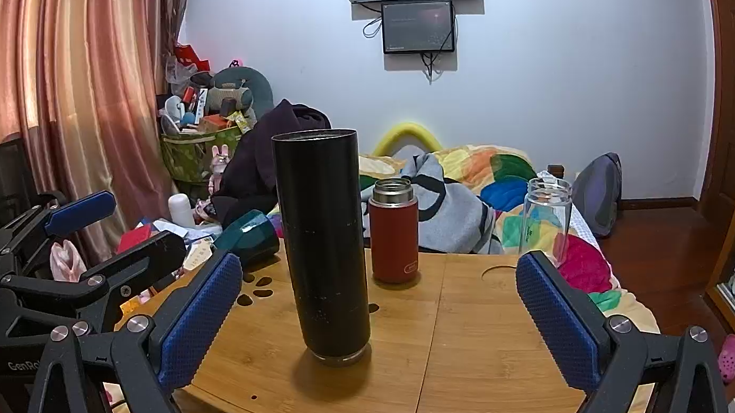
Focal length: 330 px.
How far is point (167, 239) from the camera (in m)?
0.119
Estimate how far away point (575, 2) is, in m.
1.461
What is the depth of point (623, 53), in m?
1.460
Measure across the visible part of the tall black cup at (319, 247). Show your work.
Physical size: about 5.9 cm
Edges: (286, 251), (363, 244)
Apparent size = sqrt((363 - 286)^2 + (251 - 244)^2) = 77 px
